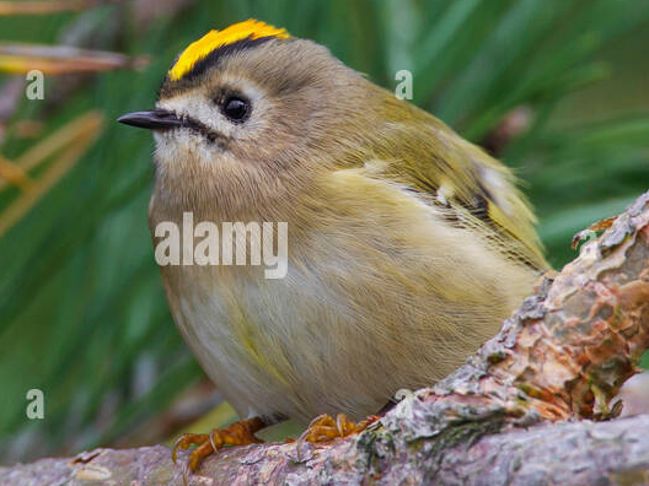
How much jaw opening does the goldcrest at pixel (322, 235) require?
A. 2 centimeters
B. 5 centimeters
C. 3 centimeters
B
Depth of the goldcrest at pixel (322, 235) from the viewer?
A. 82 centimeters
B. 52 centimeters
C. 21 centimeters
D. 33 centimeters
D
